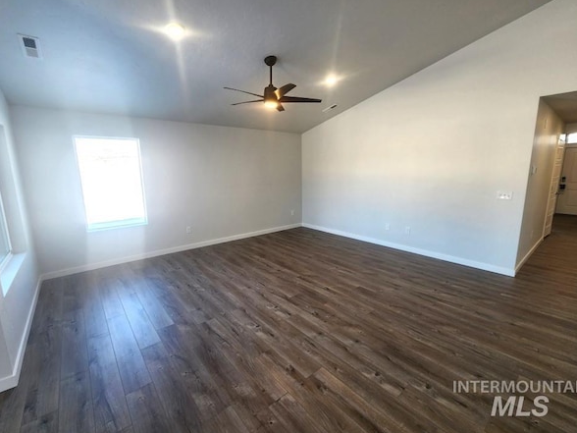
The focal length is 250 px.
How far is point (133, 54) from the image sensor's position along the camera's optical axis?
2665 mm

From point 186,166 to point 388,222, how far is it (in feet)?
13.3

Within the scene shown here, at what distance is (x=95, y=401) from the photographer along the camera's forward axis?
170 centimetres

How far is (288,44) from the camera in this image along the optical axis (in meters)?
2.95

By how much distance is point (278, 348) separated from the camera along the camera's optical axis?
87.1 inches

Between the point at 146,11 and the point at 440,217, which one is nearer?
the point at 146,11

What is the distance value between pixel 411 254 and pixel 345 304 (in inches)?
88.6

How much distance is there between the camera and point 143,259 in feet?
14.6

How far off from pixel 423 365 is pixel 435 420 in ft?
1.58

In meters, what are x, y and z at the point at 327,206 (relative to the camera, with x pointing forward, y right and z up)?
(6.17, 0.93, 0.24)

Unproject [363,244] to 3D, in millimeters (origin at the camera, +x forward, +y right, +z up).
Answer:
(5127, 1505, -572)

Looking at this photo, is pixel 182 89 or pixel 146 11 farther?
pixel 182 89

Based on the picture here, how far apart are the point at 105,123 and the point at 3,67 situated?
1408 millimetres

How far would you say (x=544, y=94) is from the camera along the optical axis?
10.3ft

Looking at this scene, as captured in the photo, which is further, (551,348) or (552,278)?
(552,278)

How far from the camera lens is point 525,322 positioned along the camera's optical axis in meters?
2.57

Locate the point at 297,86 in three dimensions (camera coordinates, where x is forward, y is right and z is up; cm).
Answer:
(401, 14, 207)

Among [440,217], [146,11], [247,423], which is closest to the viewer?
[247,423]

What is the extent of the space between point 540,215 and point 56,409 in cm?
675

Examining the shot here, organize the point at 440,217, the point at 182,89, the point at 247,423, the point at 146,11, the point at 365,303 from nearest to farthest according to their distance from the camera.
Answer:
the point at 247,423 → the point at 146,11 → the point at 365,303 → the point at 182,89 → the point at 440,217

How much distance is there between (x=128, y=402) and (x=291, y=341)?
1289mm

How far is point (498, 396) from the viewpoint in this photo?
177cm

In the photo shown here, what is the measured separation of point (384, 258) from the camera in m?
4.35
